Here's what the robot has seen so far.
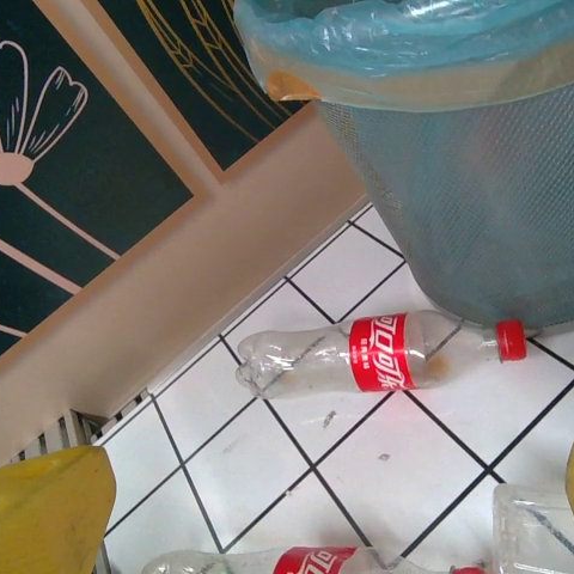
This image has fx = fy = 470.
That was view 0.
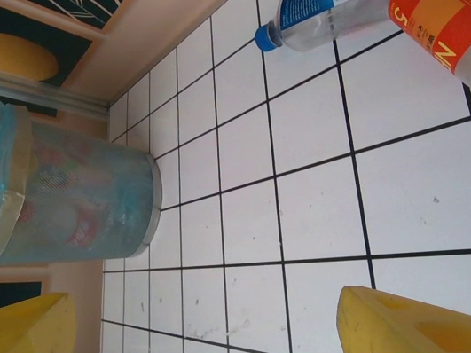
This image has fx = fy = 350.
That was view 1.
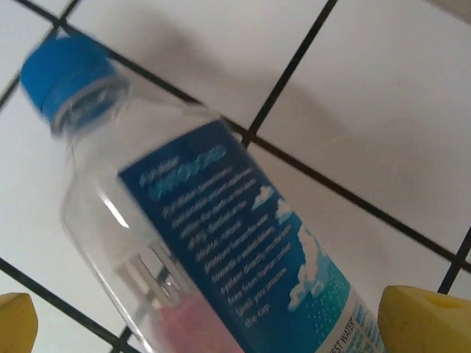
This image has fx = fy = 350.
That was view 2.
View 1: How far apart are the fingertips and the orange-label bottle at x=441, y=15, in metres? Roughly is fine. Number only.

0.27

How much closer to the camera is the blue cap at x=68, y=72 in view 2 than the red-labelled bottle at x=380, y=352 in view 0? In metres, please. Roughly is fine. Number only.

0.25

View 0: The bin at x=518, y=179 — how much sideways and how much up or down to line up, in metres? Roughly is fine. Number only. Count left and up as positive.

-0.10, 0.01

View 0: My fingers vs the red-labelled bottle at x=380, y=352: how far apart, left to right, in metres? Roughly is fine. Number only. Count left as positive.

-0.04

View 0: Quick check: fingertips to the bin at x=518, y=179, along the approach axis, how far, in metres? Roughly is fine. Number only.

0.18

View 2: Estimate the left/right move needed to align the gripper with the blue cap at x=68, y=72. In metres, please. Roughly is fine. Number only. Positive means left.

0.05

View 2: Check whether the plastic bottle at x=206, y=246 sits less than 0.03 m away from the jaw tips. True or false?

True.

